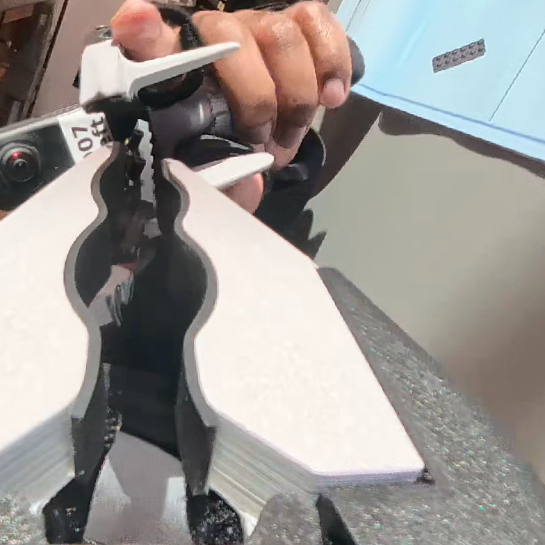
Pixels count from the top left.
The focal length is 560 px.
| farther from viewpoint the spot at pixel (413, 464) vs the spot at pixel (531, 118) | The spot at pixel (531, 118). |
| the spot at pixel (336, 248) depth from viewpoint | 0.326 m. |
| dist the spot at pixel (76, 342) to the spot at pixel (336, 248) | 0.257 m. |
